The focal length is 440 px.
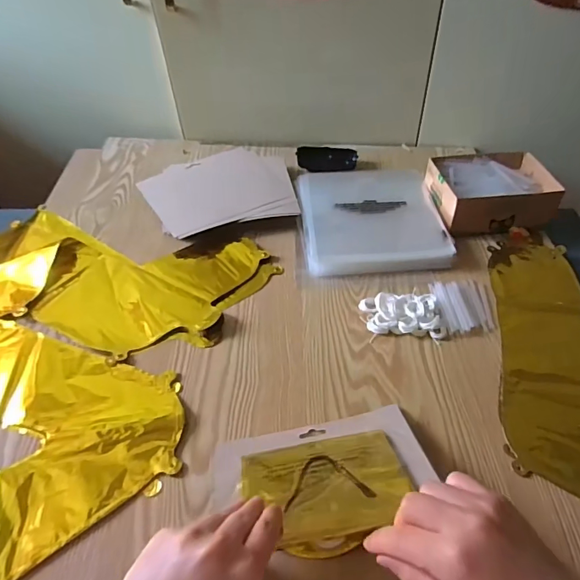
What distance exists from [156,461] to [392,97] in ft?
2.460

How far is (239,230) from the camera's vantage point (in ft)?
2.257

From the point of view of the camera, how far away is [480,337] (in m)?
0.535

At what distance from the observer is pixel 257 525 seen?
29.7 centimetres

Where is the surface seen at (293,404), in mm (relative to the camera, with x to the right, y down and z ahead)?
(6, 128, 485)

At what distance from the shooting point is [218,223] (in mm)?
689

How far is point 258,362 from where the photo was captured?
0.526m

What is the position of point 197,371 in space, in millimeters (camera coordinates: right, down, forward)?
(-104, 96, 523)

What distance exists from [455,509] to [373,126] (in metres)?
0.786

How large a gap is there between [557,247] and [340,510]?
54.2 cm

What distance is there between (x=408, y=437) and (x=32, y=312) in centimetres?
48.5

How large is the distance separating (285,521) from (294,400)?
167 millimetres

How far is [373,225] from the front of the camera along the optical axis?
66.5cm

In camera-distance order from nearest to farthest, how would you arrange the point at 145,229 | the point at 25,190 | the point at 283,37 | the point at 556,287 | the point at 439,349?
the point at 439,349
the point at 556,287
the point at 145,229
the point at 283,37
the point at 25,190

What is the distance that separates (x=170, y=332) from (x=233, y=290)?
10.0cm

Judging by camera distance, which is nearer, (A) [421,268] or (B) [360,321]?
(B) [360,321]

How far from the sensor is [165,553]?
27.0cm

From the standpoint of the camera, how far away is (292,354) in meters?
0.532

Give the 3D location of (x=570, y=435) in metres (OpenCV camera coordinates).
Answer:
(0.304, 0.158, 0.434)

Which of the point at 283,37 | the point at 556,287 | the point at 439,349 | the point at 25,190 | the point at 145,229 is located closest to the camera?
the point at 439,349

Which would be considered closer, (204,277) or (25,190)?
(204,277)

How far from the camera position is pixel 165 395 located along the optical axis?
494mm

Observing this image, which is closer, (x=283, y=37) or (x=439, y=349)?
(x=439, y=349)
